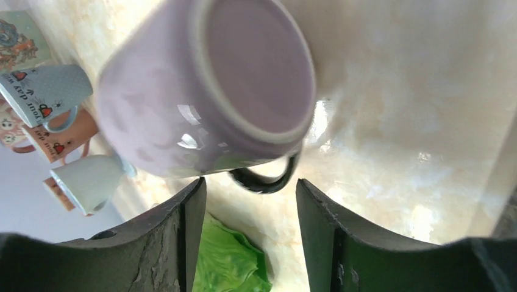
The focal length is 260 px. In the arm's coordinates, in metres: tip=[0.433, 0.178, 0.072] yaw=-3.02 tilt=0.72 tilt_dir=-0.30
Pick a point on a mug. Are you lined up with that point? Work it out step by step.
Mug: pixel (46, 90)
Spot straight below the gripper: (297, 145)
Offset right in the image ≈ -0.329 m
Offset up in the image ≈ -0.027 m (as if seen from straight overhead; perspective puts the point's pixel above the landing spot)
Image right, in the arm's axes = (cos(yaw), sin(yaw)) = (cos(-3.02), sin(-3.02)) = (-0.993, -0.121)
Image up, in the arm's axes = (-sin(yaw), cos(yaw)) = (0.121, -0.993)
Move = offset right × image right + offset up × image up = -0.329 × (-0.993, -0.121) + (-0.027) × (0.121, -0.993) = (0.323, 0.067) m
New position = tip + move = (0.433, 0.178) + (0.323, 0.067) = (0.756, 0.245) m
Distance to move = √(0.323² + 0.067²) = 0.330 m
Lined up (within 0.02 m)? 0.330 ≥ 0.02, so no
